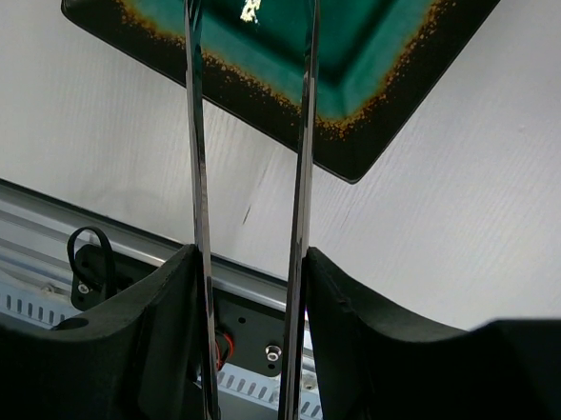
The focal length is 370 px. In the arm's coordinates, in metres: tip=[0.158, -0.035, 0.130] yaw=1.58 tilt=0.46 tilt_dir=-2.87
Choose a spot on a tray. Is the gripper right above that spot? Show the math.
Tray: pixel (392, 33)
Spot straight below the gripper: (278, 166)
Gap right in the picture ≈ 0.063 m
Gap up in the picture ≈ 0.084 m
Picture right, in the arm's axes = (cos(yaw), sin(yaw)) = (cos(1.58), sin(1.58)) = (-0.009, 1.000)
Picture up, in the arm's axes = (-sin(yaw), cos(yaw)) = (-1.000, -0.009)
Move = gap right × picture right + gap up × picture up = 0.063 × (-0.009, 1.000) + 0.084 × (-1.000, -0.009) = (-0.085, 0.062) m
New position = tip + move = (0.158, -0.035) + (-0.085, 0.062) = (0.073, 0.027) m
Distance to move = √((-0.085)² + 0.062²) = 0.105 m
Lined up (within 0.02 m)? 0.105 ≥ 0.02, so no
